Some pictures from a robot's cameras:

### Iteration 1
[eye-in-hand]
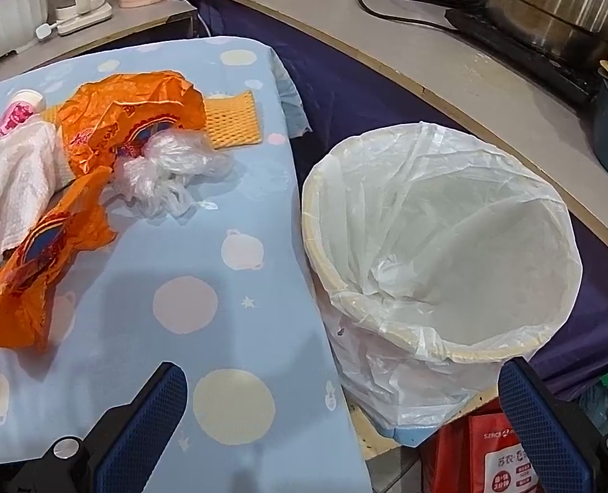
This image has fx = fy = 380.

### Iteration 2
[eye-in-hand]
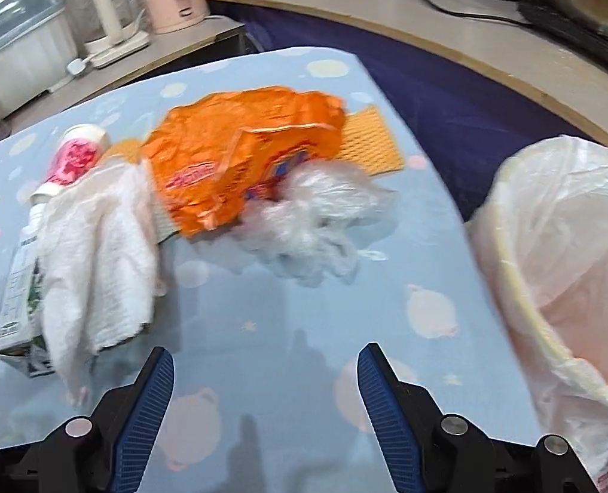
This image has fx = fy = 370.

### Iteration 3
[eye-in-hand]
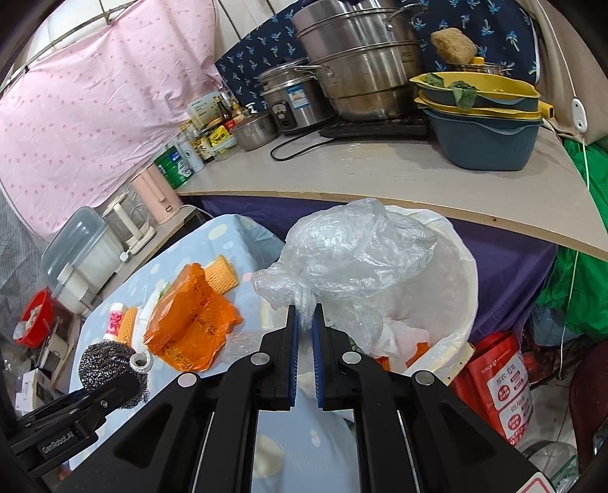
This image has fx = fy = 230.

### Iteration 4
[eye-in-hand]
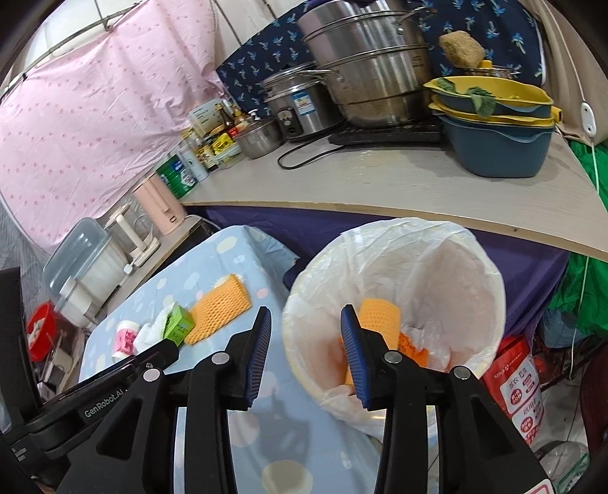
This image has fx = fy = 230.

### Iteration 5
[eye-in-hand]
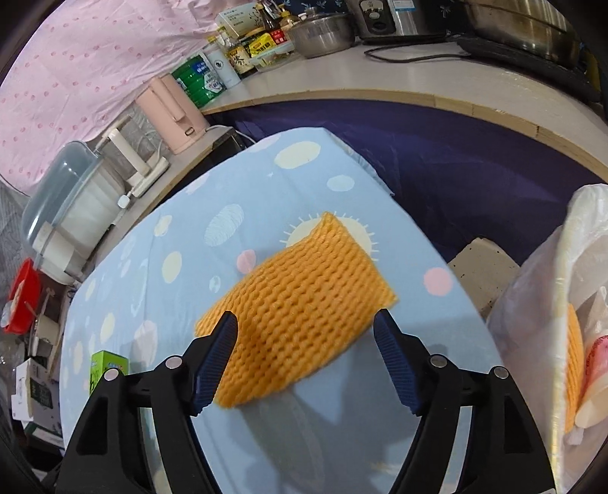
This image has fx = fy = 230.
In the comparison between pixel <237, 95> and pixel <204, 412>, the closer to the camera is pixel <204, 412>.
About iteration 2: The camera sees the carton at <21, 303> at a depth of 7 inches.
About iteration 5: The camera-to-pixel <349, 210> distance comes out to 7 inches.
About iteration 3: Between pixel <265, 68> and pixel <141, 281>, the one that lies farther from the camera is pixel <265, 68>.
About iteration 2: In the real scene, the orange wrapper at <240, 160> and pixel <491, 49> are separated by 15 inches, point to point.
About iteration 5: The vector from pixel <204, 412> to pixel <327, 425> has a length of 3 inches.
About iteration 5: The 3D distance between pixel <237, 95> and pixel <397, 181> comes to 18 inches.
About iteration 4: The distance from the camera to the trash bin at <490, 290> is 7 inches.
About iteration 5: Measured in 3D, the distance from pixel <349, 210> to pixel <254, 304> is 4 inches.
